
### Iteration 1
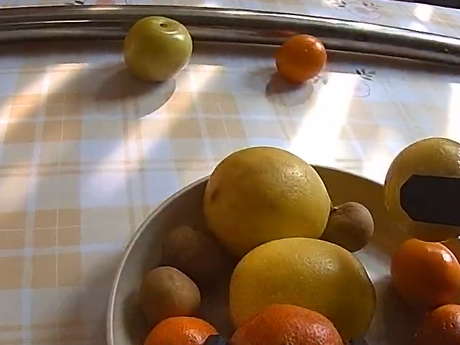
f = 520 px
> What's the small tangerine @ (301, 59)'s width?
approx. 4.0 cm

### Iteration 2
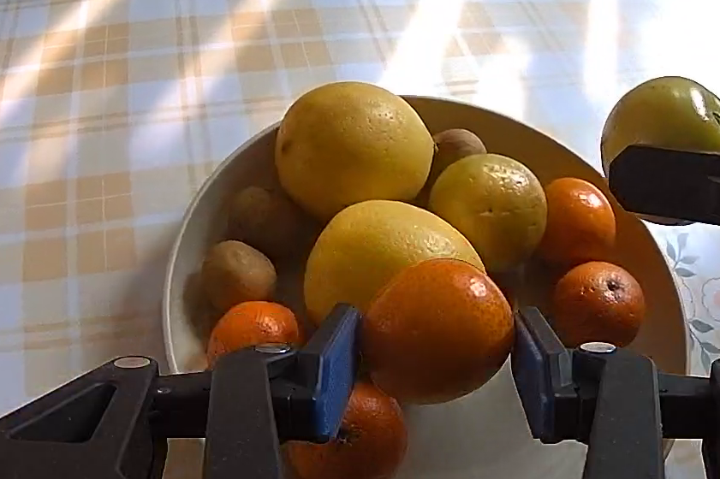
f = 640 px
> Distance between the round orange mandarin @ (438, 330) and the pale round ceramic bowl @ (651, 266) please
approx. 15.0 cm
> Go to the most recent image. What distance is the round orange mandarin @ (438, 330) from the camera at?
approx. 13.2 cm
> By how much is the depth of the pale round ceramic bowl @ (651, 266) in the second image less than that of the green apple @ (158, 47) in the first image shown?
6.2 cm
